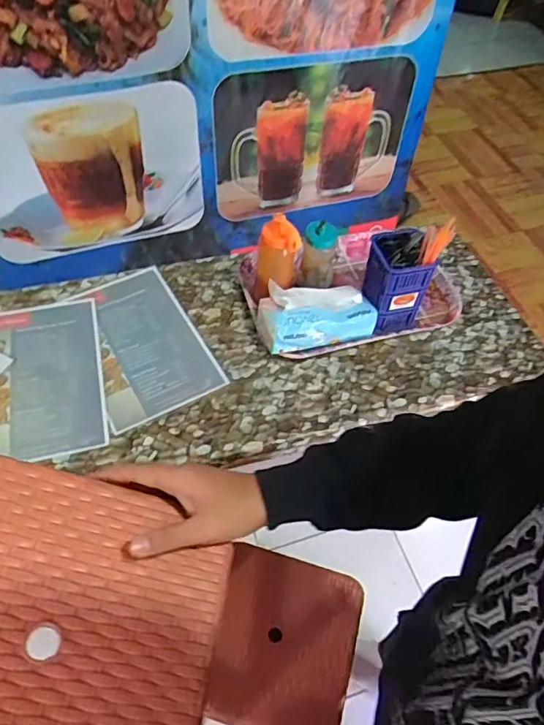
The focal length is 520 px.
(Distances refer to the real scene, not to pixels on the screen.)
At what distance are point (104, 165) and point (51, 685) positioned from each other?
3.836ft

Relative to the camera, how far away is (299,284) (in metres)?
1.013

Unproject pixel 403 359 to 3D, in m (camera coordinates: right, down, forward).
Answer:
(0.248, -0.005, 0.991)

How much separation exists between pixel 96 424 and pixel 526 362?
2.595 feet

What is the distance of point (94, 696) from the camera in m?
0.405

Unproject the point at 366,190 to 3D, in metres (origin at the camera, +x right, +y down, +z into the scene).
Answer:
(0.306, -0.557, 1.696)

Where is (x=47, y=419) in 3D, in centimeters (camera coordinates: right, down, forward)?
(-37.5, 9.4, 87.3)

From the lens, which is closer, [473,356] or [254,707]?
[254,707]

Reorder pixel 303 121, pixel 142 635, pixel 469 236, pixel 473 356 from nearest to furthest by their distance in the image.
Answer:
pixel 142 635
pixel 473 356
pixel 303 121
pixel 469 236

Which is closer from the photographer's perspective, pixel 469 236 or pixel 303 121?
pixel 303 121

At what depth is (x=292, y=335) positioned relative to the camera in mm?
938

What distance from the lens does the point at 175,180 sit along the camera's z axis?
4.637 ft

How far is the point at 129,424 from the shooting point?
2.895 feet

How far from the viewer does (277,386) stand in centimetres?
94.8

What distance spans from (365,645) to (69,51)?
1.519m

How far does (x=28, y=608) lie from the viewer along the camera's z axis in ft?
1.381

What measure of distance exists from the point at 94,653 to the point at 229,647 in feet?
1.819

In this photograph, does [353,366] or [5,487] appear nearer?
[5,487]

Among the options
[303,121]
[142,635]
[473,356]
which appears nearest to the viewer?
[142,635]

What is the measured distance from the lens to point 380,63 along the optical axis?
136.1cm

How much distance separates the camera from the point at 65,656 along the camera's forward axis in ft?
1.352

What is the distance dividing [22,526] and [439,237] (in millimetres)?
781

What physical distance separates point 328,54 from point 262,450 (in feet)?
3.351
